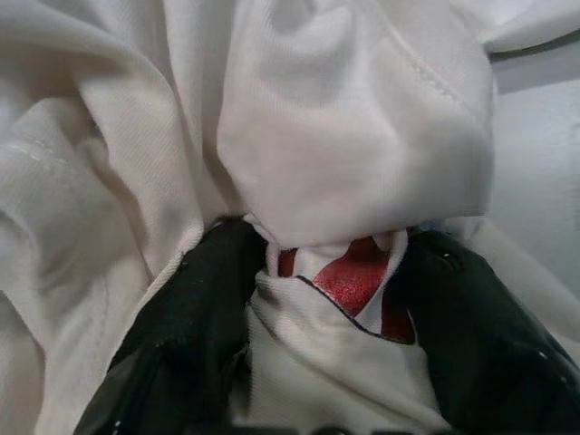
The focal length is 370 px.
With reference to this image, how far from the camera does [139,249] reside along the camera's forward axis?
8.7cm

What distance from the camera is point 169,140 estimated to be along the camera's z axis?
0.075 meters

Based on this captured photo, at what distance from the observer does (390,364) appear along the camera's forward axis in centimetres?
7.6

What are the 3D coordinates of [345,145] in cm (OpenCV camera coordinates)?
(1.1, -1.4, 7.4)

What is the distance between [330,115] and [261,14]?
24mm

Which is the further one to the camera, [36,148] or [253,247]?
[253,247]

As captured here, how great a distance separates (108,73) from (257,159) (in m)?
0.034

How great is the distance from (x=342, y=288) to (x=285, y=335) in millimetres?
16

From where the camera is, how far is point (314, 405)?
0.076 meters

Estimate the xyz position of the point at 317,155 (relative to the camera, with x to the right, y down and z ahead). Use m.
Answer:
(0.005, -0.013, 0.076)

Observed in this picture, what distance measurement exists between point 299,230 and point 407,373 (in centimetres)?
3.8

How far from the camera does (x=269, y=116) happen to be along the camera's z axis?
75mm

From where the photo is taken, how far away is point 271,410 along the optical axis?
0.249 ft

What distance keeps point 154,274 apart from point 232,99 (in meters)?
0.044

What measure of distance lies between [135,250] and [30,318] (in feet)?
0.078

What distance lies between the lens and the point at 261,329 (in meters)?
0.083

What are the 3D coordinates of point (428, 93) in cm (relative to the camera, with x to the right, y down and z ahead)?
(2.7, -2.4, 7.3)

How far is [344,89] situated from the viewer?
0.076 m

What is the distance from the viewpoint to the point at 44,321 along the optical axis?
7.5 cm
